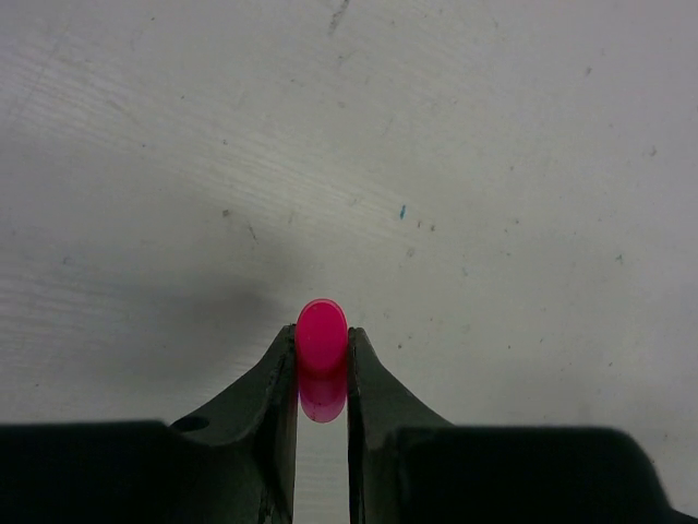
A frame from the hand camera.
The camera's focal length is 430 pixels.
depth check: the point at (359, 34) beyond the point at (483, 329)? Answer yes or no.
No
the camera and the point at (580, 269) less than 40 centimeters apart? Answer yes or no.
Yes
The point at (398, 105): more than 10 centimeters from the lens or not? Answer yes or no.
Yes
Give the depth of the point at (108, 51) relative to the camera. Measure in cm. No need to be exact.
14
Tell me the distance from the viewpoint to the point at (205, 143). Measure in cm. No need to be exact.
16
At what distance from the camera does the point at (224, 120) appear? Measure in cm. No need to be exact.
16
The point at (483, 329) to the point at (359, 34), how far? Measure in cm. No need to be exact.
15
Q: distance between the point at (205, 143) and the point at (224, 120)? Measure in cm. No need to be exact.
1
